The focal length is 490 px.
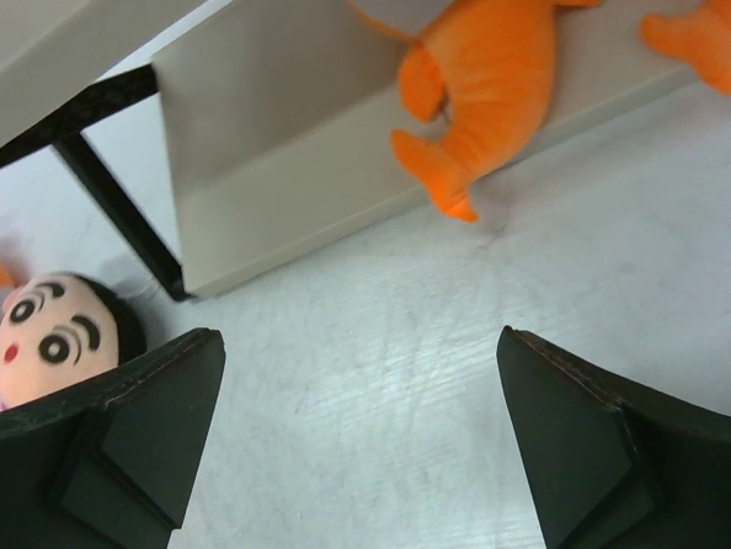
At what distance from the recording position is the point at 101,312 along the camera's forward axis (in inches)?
14.35

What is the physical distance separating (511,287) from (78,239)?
0.425m

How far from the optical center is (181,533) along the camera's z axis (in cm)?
36.4

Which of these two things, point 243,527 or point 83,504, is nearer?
point 83,504

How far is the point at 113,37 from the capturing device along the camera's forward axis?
152 mm

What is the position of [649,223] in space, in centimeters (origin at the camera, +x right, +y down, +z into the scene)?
(16.0, -2.9, 27.2)

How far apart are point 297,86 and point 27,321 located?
0.266 metres

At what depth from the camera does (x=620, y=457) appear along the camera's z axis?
8.2 centimetres

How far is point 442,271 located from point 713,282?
0.147m

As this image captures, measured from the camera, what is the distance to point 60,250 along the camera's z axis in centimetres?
49.1

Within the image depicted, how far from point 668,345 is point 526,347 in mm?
177

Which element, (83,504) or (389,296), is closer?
(83,504)

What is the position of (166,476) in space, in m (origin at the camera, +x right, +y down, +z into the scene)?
(-0.045, 0.046, 0.108)

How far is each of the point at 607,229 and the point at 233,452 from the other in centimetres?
29.7

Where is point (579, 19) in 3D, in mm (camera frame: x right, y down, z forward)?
(126, -151, 284)

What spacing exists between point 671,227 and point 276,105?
281mm

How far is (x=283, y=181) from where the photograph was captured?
0.355m

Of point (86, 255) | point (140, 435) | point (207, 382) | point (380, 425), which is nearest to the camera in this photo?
point (140, 435)

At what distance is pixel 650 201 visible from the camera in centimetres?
27.4

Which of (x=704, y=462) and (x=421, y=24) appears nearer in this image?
(x=704, y=462)

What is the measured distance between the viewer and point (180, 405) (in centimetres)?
11.6

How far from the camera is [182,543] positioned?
0.362m

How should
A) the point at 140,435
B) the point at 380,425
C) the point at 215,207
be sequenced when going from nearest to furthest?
the point at 140,435, the point at 380,425, the point at 215,207
